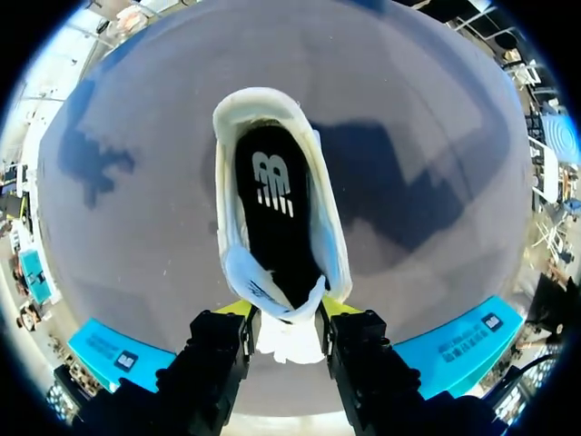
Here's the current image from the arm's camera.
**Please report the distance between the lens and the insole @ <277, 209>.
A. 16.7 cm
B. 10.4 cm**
A

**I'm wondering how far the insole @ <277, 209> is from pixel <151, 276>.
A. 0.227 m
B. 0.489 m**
A

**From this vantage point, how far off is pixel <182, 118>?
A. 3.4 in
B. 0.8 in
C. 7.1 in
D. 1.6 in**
C

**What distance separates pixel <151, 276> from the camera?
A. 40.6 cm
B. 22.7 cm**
B

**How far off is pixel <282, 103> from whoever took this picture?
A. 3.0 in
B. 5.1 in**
A

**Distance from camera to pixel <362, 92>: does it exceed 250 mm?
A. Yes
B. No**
B

